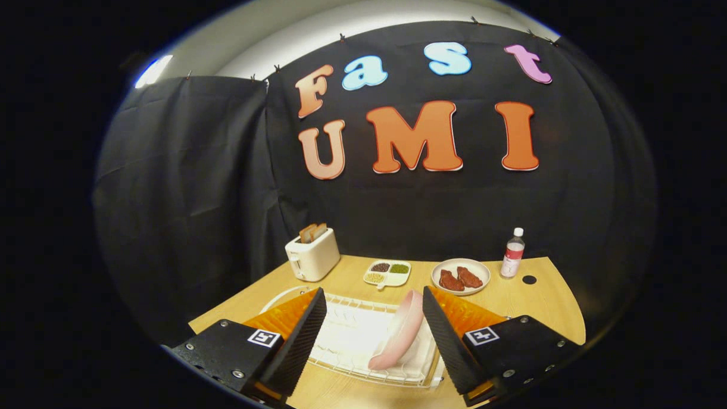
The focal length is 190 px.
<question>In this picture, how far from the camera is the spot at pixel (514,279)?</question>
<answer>44.5 cm</answer>
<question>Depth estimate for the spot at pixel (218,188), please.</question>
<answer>78.1 cm</answer>
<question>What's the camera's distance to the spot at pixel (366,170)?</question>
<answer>79.1 cm</answer>
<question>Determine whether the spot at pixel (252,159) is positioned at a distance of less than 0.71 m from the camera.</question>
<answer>no</answer>
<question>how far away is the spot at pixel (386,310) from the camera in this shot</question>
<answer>43.9 cm</answer>
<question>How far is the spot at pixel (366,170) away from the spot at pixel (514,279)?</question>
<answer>73.5 cm</answer>
